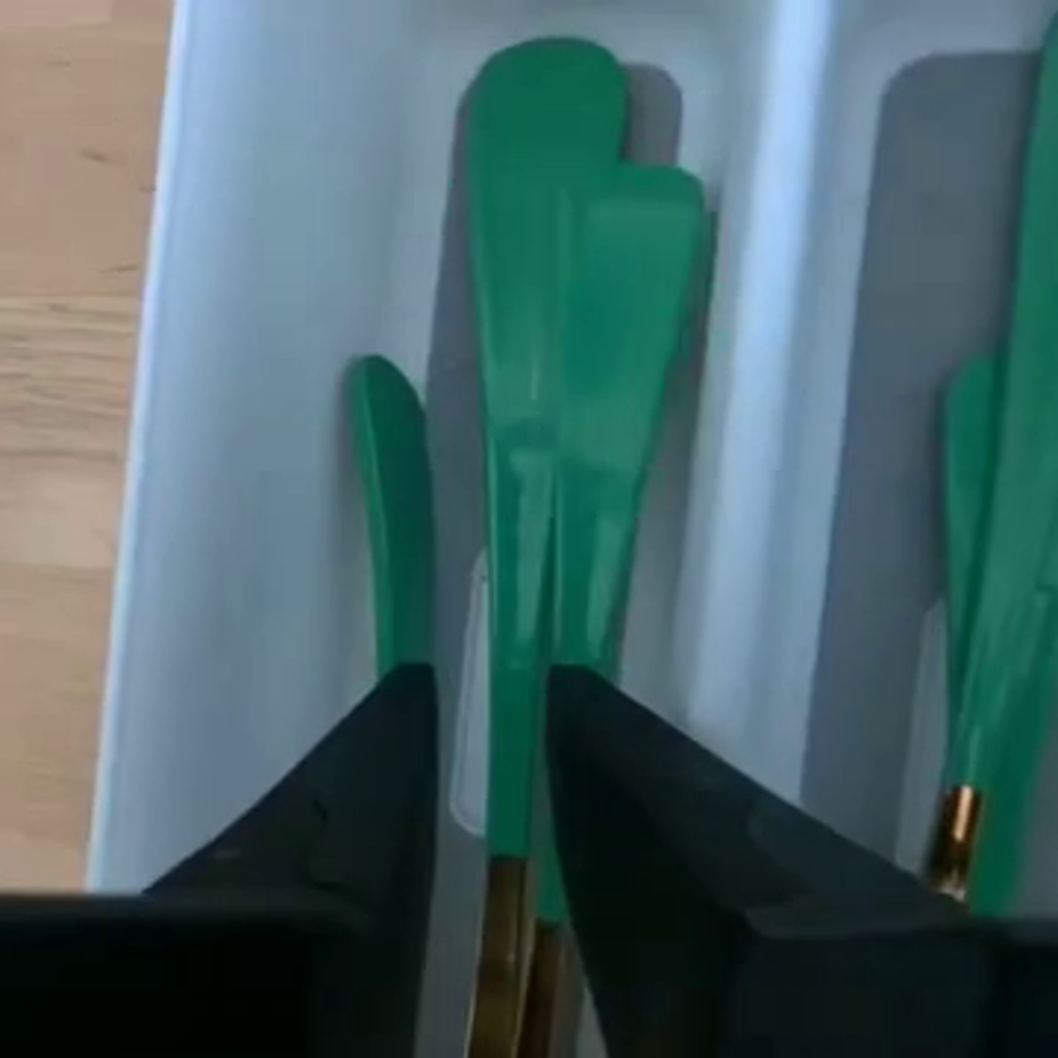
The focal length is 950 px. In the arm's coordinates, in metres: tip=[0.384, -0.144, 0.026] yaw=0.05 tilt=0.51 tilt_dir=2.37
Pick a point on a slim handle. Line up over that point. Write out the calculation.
Slim handle: at (392, 504)
Spot straight below the gripper: (515, 684)
Error right in the picture ≈ -0.017 m
Error up in the picture ≈ 0.023 m
Picture right, in the arm's axes = (cos(yaw), sin(yaw)) = (cos(0.05), sin(0.05)) = (0.999, 0.050)
Picture up, in the arm's axes = (-sin(yaw), cos(yaw)) = (-0.050, 0.999)
Move = error right · picture right + error up · picture up = -0.017 · (0.999, 0.050) + 0.023 · (-0.050, 0.999) = (-0.018, 0.022) m
Goal = tip + move = (0.384, -0.144) + (-0.018, 0.022) = (0.366, -0.122) m
Distance to move = √((-0.018)² + 0.022²) = 0.028 m
Already lined up (within 0.02 m)? 0.028 ≥ 0.02, so no
